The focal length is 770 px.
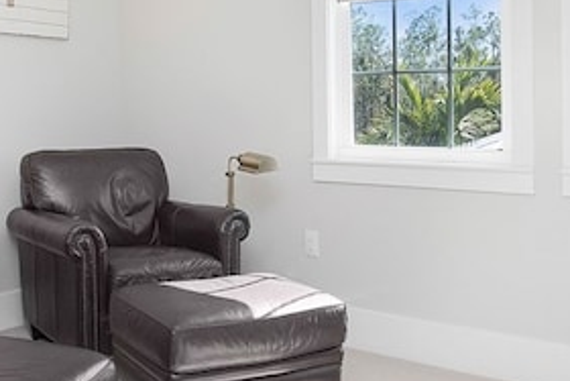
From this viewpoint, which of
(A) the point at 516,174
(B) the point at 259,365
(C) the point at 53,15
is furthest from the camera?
(C) the point at 53,15

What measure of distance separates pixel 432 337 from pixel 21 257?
6.41 feet

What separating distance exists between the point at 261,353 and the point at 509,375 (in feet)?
4.28

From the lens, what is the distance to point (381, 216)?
3.70m

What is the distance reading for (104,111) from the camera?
4495mm

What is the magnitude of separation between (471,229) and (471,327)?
1.37 feet

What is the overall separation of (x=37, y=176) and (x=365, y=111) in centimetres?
164

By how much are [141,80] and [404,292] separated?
1.98 metres

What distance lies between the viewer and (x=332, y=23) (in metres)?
3.79

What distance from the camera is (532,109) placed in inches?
129

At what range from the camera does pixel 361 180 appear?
3.73 m

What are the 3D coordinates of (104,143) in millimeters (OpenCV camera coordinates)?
(-1078, -278, 4501)

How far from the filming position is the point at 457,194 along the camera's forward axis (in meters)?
3.49

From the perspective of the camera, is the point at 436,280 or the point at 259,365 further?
the point at 436,280

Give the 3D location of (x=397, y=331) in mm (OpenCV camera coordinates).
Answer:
(502, 630, 3684)

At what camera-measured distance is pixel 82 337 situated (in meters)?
3.17

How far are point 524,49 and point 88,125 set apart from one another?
7.92 feet

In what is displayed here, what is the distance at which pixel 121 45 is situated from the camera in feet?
15.0

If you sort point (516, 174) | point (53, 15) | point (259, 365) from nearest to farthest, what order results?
point (259, 365)
point (516, 174)
point (53, 15)

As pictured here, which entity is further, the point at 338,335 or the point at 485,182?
the point at 485,182

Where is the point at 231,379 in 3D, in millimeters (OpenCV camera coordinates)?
(-182, 606, 2558)

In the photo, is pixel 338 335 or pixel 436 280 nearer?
pixel 338 335

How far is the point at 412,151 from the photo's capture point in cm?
371
